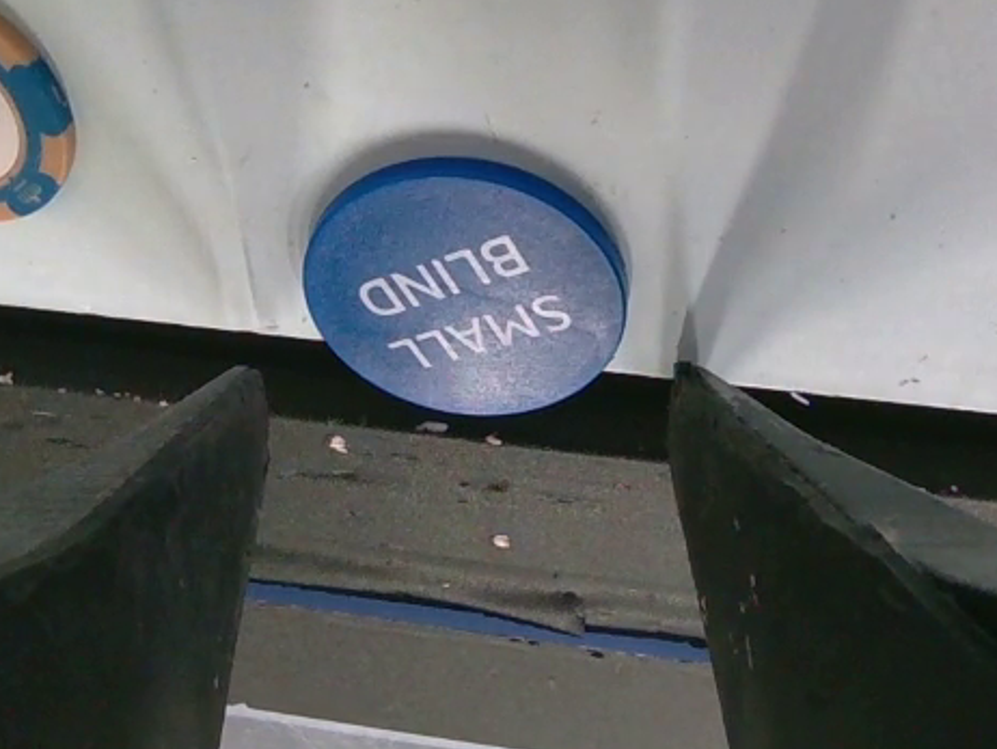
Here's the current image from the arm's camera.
**The blue button at (467, 286): how wide? (in inches) Tell me briefly.**
Close to 1.8in.

**Need depth of the blue button at (467, 286) from the camera. (in inches) Answer in a sentence.**
It's roughly 5.4in from the lens.

